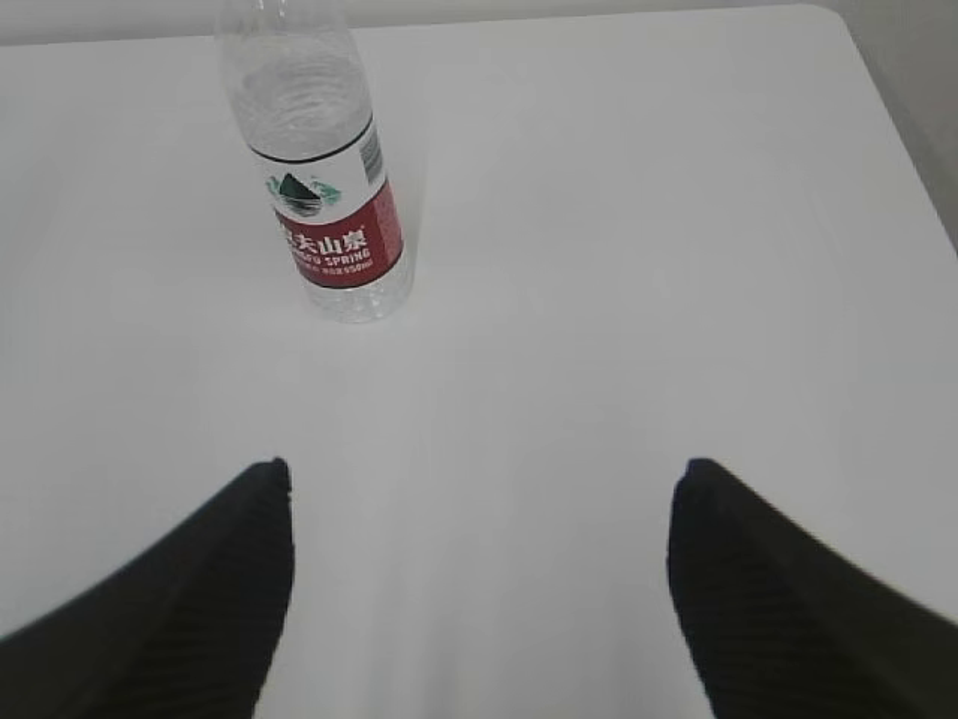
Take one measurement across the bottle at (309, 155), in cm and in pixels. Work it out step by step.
True size ≈ 5.6 cm
Opposite edges: (261, 171), (376, 135)
Size in the image = √((376 − 261)² + (171 − 135)²) = 121 px
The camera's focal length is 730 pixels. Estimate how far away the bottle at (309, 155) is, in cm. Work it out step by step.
Distance = focal length × true size / size in the image = 730 × 5.6 / 121 = 33.8 cm
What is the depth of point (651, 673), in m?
0.305
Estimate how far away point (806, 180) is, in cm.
47.5
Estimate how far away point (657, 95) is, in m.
0.539
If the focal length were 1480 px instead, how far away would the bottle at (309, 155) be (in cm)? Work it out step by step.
Distance = focal length × true size / size in the image = 1480 × 5.6 / 121 = 68.5 cm
